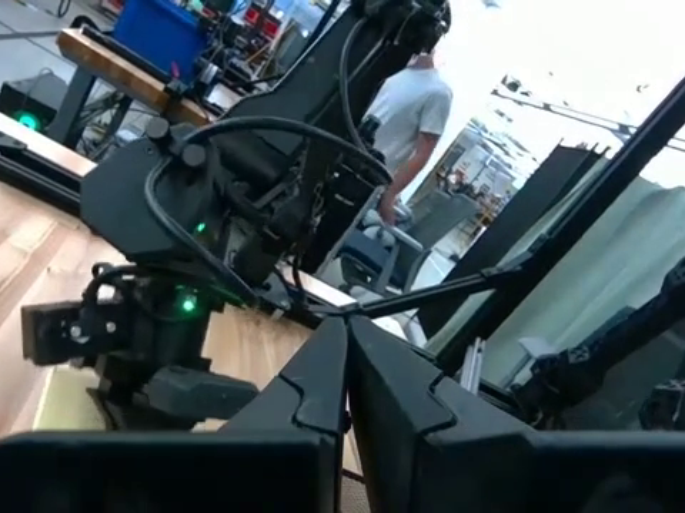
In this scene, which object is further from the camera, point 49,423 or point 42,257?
point 42,257

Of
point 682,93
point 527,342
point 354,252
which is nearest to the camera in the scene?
point 682,93

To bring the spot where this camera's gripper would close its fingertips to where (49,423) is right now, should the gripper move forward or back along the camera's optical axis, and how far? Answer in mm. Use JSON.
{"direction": "forward", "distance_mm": 191}

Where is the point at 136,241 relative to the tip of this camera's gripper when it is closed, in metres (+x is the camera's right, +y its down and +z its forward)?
(-0.119, -0.028, 0.143)

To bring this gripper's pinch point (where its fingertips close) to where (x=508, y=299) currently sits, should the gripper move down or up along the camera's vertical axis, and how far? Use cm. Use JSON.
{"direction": "down", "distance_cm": 4.6}

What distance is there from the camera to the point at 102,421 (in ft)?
1.06

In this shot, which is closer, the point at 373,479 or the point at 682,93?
the point at 373,479

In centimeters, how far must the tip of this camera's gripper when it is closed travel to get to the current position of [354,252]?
232.1

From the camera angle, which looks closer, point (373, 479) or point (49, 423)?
point (373, 479)

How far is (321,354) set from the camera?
0.271ft

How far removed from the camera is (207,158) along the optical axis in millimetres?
274

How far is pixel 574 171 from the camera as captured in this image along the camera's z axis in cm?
302.7

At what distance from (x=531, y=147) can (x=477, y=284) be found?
159.52 inches

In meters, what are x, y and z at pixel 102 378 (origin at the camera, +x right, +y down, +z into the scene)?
(-0.165, 0.084, 0.304)

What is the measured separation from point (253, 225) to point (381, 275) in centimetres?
210.4

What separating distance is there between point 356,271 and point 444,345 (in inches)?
66.10

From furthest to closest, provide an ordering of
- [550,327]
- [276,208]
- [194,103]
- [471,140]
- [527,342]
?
[471,140] > [550,327] > [527,342] > [194,103] > [276,208]

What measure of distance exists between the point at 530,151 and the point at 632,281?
2117mm

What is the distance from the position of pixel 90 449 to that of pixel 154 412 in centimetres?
29.9

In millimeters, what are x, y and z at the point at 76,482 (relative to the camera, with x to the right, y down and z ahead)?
(-21, 18, 34)

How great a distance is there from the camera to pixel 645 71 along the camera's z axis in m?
3.53

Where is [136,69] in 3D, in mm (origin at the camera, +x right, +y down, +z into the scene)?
(-668, -608, 1453)

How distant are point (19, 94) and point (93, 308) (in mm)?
1831

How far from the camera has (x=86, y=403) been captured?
13.01 inches

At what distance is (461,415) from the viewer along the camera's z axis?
0.208ft

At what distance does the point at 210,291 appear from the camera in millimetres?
290

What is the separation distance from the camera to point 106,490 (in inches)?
1.36
